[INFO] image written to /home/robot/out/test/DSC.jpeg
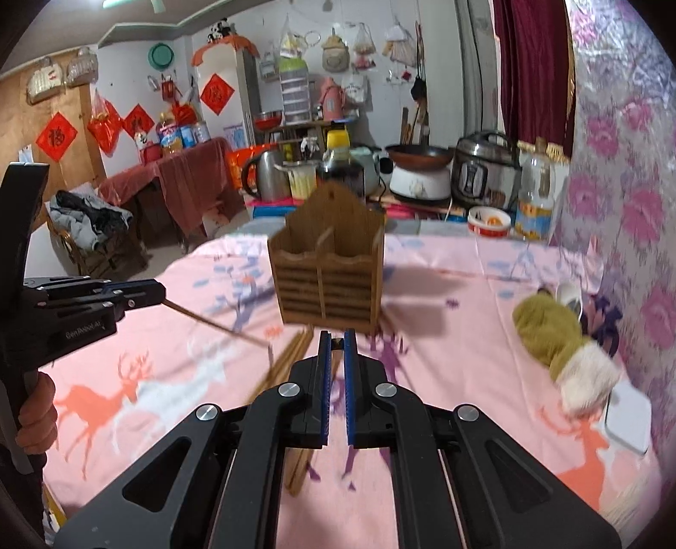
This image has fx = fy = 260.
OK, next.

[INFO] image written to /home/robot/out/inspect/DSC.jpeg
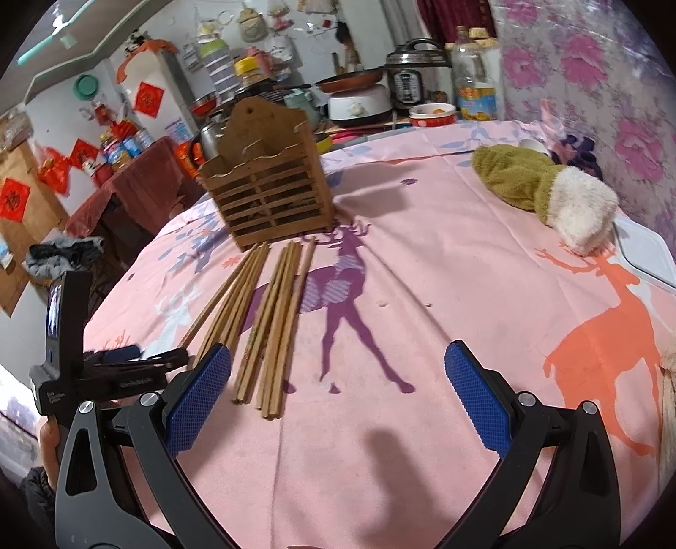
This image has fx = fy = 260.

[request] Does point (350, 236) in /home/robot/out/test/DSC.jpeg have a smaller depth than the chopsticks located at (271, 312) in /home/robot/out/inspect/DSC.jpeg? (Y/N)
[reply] N
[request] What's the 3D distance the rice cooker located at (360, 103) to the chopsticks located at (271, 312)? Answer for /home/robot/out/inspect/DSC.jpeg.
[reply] about 0.767m
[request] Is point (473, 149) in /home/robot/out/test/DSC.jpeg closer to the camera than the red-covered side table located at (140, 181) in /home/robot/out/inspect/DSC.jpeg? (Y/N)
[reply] Y
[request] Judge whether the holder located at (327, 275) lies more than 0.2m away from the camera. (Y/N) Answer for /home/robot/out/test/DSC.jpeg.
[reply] Y
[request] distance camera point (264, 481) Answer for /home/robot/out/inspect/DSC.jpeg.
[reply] about 0.122m
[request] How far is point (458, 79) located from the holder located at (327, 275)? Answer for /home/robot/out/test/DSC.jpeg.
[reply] about 2.176m
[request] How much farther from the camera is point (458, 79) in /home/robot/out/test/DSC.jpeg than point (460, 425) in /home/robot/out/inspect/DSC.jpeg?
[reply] 1.388m
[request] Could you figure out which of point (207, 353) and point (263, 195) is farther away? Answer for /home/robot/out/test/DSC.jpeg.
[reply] point (263, 195)
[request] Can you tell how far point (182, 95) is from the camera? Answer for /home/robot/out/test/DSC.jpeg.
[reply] about 2.069m
